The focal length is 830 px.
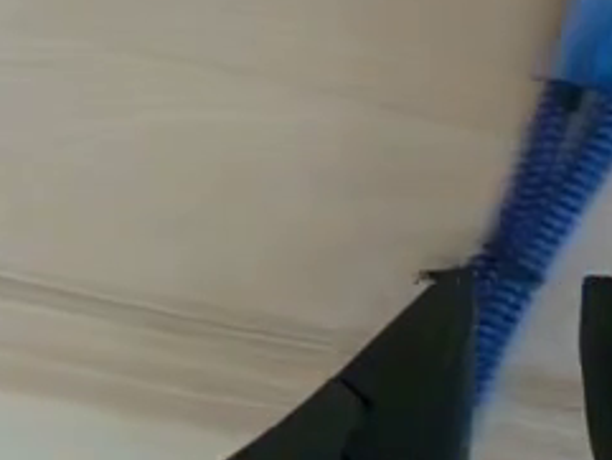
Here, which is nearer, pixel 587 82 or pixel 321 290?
pixel 587 82

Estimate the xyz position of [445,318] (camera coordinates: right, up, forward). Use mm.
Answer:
(15, -9, 88)

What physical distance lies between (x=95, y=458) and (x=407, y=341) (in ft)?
0.396

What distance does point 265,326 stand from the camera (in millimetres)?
174

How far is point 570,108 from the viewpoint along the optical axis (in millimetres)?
148

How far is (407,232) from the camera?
0.543 feet

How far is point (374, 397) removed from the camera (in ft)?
0.236

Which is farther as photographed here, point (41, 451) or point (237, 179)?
point (41, 451)

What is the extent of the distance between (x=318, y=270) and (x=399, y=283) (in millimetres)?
17

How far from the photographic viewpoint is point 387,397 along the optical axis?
0.072 m

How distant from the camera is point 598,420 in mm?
94

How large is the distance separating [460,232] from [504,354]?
0.092 feet

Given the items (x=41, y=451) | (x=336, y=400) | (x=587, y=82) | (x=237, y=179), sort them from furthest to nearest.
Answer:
1. (x=41, y=451)
2. (x=237, y=179)
3. (x=587, y=82)
4. (x=336, y=400)

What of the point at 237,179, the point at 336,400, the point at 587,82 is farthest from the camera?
the point at 237,179

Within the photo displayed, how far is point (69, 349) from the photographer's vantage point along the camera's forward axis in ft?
0.587

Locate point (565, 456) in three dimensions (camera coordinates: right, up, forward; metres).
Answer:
(0.057, -0.049, 0.177)

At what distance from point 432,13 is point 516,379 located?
0.256 feet

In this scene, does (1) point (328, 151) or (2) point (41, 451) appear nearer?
(1) point (328, 151)

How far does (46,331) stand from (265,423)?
0.047 m

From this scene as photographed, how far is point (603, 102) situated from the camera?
0.476 ft

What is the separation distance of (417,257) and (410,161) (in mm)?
20

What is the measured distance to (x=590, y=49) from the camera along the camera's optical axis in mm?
142

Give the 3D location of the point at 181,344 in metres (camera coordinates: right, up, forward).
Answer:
(-0.024, -0.023, 0.176)
